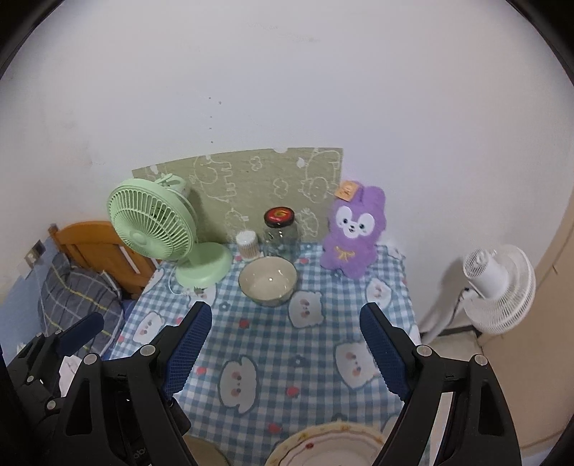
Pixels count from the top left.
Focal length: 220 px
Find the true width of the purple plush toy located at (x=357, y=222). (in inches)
~4.7 inches.
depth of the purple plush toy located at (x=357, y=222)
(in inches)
~18.3 inches.
